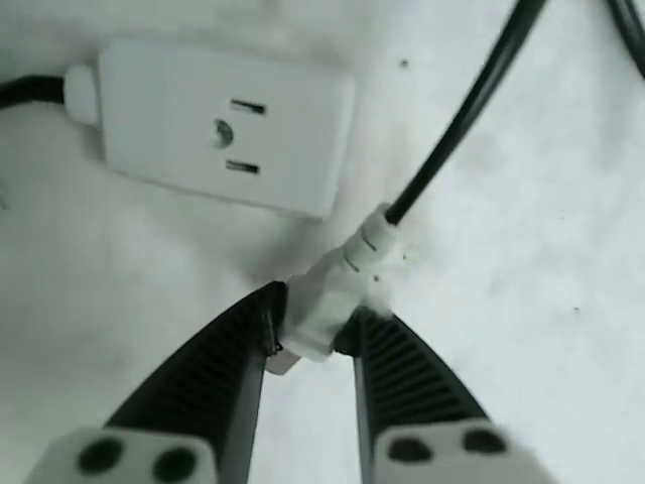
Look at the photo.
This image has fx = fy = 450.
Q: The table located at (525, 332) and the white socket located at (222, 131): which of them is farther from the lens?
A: the table
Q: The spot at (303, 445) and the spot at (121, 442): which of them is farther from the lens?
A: the spot at (303, 445)
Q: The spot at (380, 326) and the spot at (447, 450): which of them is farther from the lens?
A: the spot at (380, 326)
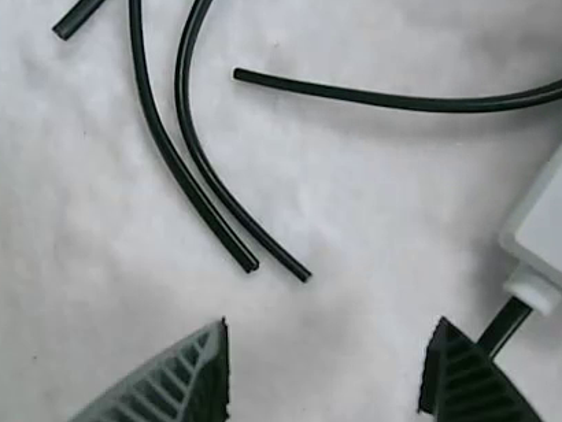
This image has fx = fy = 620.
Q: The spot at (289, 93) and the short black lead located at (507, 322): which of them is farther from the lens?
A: the spot at (289, 93)
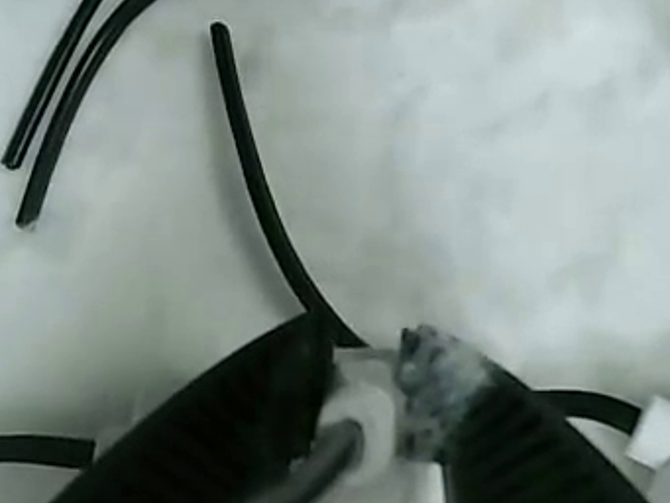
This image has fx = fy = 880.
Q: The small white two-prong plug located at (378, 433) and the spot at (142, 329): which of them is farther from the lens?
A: the spot at (142, 329)
